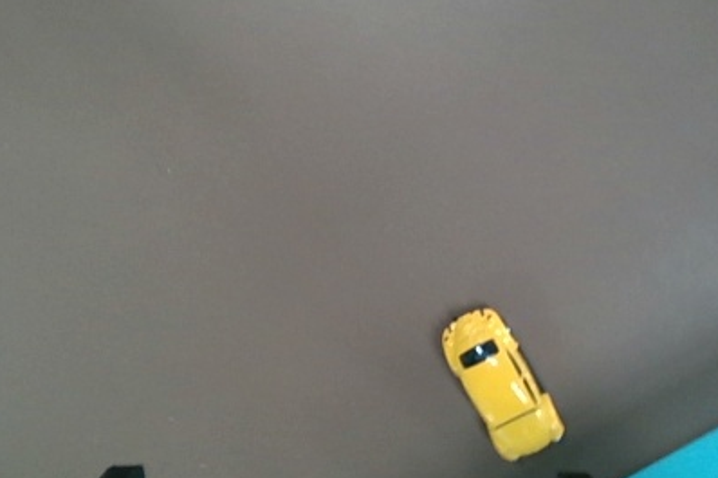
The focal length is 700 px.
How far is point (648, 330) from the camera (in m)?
0.475
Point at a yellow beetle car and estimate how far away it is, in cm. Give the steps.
Pixel: (516, 410)
Edges: (463, 316), (538, 450)
Apparent span = sqrt((538 - 463)^2 + (450 - 316)^2) = 154 px
Actual span: about 10.3 cm
Depth = focal length * actual span / apparent span = 700 * 10.3 / 154 = 46.8 cm
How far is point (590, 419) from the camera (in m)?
0.489
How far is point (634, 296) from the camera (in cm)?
47.1
